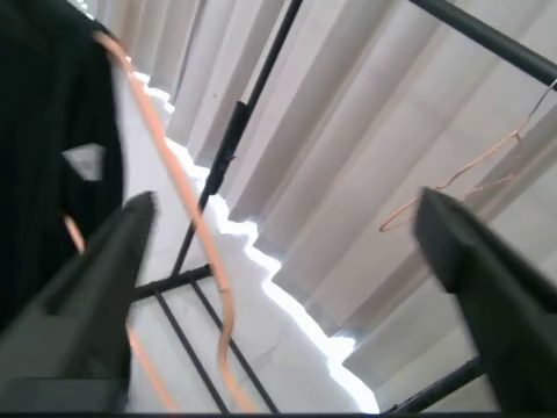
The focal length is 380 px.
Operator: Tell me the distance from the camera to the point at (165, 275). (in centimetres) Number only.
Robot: 133
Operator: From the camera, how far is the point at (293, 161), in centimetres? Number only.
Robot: 147
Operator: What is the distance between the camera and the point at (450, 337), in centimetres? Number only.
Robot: 111
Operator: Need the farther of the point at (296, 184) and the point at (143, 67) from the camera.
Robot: point at (143, 67)
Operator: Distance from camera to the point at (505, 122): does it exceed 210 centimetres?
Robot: no
